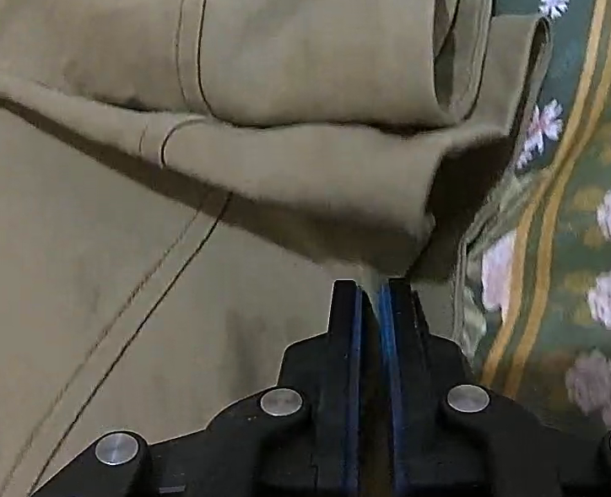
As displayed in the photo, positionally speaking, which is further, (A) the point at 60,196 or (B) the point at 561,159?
(A) the point at 60,196

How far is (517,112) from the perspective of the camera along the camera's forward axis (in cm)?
11.3

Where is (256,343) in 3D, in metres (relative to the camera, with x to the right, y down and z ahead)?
(-0.011, 0.021, 0.114)

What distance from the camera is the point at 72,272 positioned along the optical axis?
126mm

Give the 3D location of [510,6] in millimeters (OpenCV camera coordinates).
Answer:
(60, -71, 134)

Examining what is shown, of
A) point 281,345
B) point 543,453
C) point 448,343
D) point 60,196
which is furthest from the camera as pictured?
point 60,196

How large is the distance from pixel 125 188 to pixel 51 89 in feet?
0.141

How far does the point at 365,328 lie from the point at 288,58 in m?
0.062

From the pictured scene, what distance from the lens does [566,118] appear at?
11.0cm

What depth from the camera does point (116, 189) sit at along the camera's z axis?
0.139 meters

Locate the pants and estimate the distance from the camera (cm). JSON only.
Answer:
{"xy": [85, 89], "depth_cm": 13.9}

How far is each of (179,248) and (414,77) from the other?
7.0cm

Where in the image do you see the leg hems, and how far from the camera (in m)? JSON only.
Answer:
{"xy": [465, 21], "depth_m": 0.109}

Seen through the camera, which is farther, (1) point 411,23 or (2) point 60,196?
(2) point 60,196

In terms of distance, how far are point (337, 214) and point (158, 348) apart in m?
0.051

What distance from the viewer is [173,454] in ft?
0.239

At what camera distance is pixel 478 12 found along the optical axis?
0.109 metres

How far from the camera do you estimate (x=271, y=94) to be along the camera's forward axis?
0.115 metres

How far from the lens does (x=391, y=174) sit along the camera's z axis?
0.102 m
